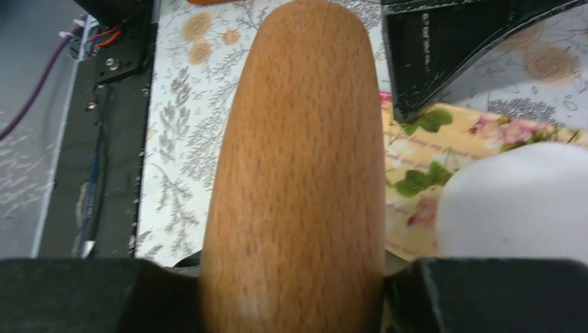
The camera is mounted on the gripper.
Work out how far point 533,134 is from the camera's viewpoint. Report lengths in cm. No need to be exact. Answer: 19 cm
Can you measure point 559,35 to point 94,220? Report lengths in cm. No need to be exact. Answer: 42 cm
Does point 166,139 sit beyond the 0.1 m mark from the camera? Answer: yes
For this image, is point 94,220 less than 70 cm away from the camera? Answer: yes
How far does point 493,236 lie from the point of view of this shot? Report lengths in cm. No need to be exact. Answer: 17 cm
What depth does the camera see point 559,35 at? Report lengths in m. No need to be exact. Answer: 0.21 m
